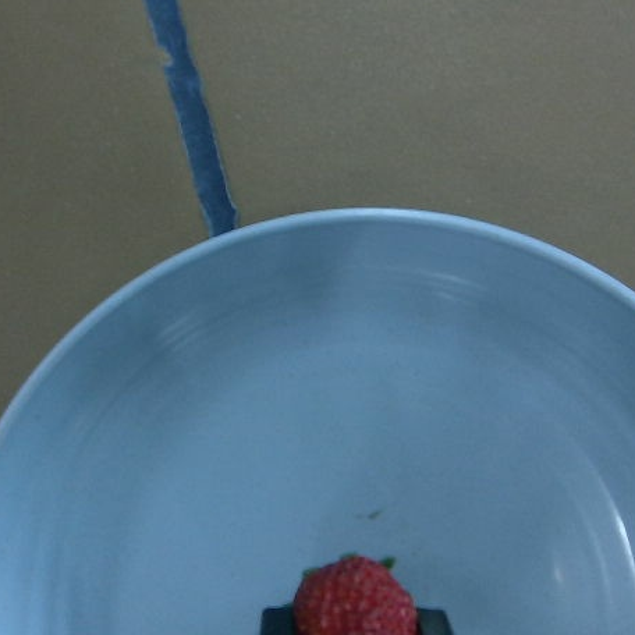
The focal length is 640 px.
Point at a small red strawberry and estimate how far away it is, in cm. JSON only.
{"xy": [351, 596], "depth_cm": 12.9}
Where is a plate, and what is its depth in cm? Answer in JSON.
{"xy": [426, 390], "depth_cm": 17.0}
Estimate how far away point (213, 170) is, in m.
0.187
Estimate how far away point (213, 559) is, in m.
0.169
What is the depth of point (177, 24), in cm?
19.3
